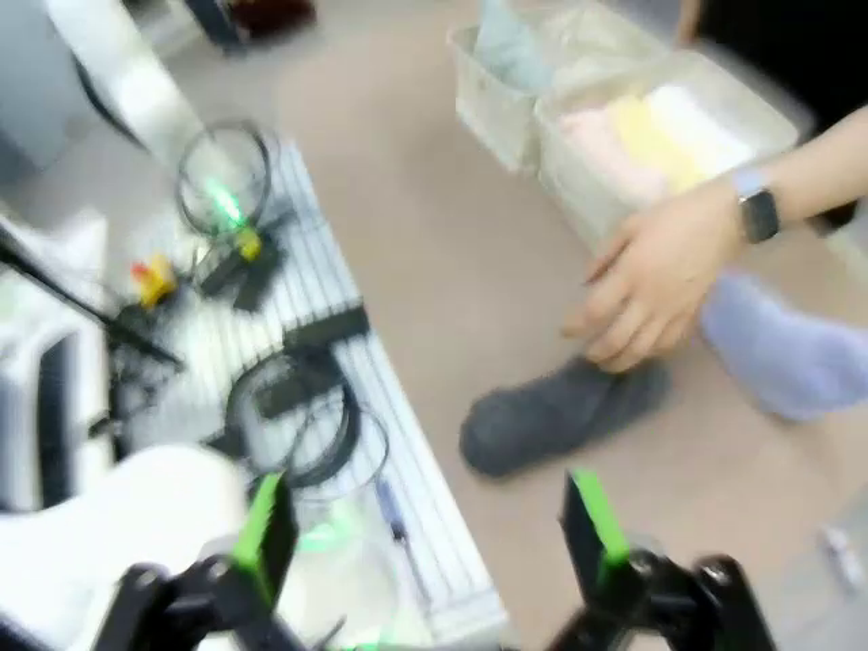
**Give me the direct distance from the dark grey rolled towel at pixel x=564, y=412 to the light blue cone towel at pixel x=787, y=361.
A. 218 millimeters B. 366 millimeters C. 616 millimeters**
A

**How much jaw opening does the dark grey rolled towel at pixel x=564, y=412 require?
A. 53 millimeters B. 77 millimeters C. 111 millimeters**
B

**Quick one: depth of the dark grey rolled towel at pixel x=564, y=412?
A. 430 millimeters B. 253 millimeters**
A

